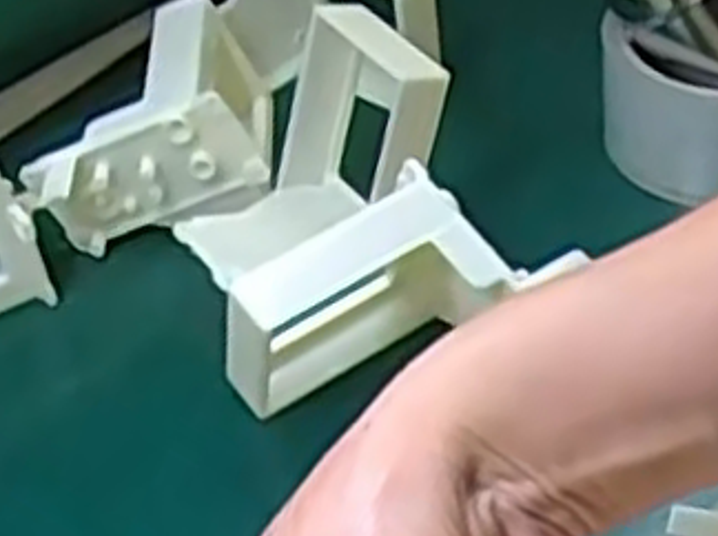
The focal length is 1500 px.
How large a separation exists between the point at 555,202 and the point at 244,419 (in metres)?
0.17

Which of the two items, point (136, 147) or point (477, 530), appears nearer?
point (477, 530)

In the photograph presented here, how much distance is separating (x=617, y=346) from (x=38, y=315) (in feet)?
0.95

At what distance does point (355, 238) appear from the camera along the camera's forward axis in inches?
17.77

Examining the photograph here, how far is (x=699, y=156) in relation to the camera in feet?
1.72

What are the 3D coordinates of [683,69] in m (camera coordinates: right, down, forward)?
(0.115, -0.070, 0.523)

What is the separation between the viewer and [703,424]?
0.30m

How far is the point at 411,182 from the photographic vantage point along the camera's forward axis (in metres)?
0.47

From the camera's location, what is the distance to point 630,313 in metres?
0.30

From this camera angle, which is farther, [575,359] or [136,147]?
[136,147]

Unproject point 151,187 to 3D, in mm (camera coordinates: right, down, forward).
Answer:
(-73, -29, 537)

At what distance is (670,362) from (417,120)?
0.20 m

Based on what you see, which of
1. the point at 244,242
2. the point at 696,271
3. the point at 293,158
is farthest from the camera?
the point at 293,158

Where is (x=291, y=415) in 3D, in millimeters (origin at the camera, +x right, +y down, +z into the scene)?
(-22, 47, 481)

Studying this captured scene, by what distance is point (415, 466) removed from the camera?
296 mm

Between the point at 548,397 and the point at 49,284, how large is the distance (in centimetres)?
27.4

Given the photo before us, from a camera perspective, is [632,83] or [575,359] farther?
[632,83]

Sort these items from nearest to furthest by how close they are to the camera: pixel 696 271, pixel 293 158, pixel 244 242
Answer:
1. pixel 696 271
2. pixel 244 242
3. pixel 293 158

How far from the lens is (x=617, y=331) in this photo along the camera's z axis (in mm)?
299

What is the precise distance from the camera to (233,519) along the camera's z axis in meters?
0.46

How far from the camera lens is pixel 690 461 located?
0.30m

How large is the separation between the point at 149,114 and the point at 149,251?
5.4cm

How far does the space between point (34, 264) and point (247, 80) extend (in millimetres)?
119
